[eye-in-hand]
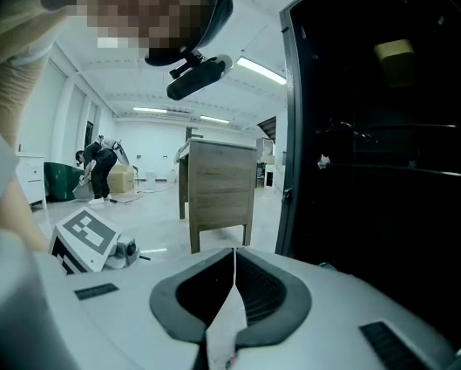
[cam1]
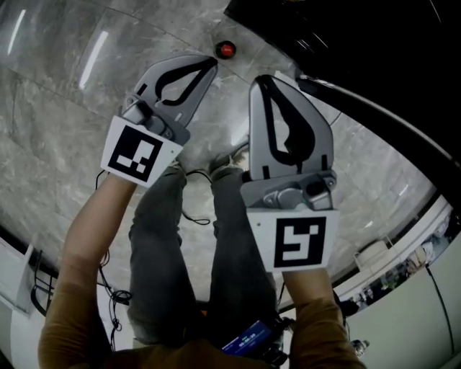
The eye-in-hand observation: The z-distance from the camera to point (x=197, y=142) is 79 cm.
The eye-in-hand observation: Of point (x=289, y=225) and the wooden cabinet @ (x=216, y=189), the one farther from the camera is the wooden cabinet @ (x=216, y=189).
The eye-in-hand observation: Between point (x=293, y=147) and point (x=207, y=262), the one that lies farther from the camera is point (x=293, y=147).
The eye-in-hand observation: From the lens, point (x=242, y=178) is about 96 cm away.
